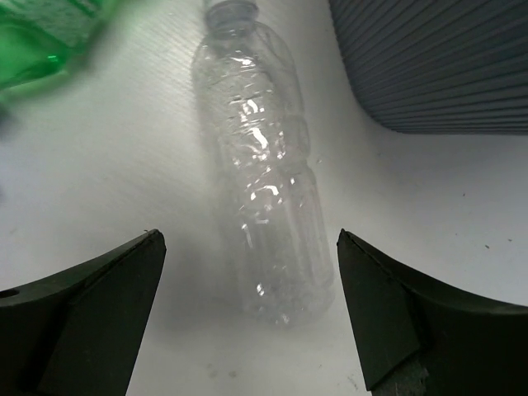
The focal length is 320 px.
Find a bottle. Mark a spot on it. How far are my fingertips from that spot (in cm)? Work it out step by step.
Where the fingertips would meet: pixel (250, 239), depth ≈ 14.9 cm
Bottle: pixel (244, 76), depth ≈ 22.4 cm
Ahead = object depth − fingertip depth = 22.4 − 14.9 = 7.5 cm
Right of the fingertips ≈ -0.7 cm
Down from the fingertips ≈ -10.5 cm
Straight-line distance = √(ahead² + right² + down²) = √(7.5² + (-0.7)² + (-10.5)²) = 12.9 cm
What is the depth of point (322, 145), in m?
0.24
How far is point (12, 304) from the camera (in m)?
0.07
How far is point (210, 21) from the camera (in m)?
0.22
